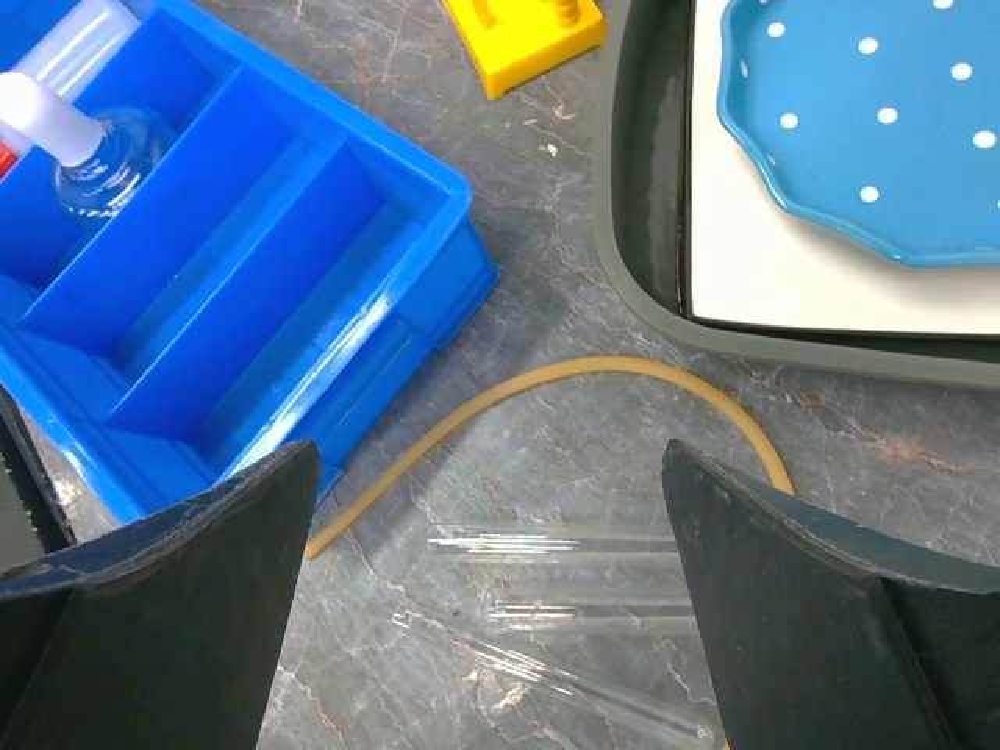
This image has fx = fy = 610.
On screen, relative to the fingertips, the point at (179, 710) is lower.
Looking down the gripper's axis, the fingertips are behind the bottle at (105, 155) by 21.8 centimeters.
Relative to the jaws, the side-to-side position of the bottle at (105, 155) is 20.5 centimeters left.
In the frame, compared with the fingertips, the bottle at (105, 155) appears higher.
